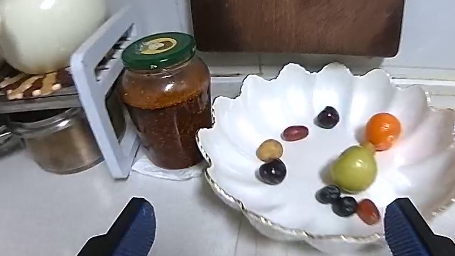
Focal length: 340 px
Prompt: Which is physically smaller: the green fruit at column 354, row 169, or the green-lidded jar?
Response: The green fruit.

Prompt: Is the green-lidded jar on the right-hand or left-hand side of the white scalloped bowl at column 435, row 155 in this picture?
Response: Left.

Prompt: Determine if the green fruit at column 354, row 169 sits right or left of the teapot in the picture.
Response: Right.

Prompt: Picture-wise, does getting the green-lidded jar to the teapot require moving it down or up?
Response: Up.

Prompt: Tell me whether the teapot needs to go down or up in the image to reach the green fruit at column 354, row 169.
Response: Down.

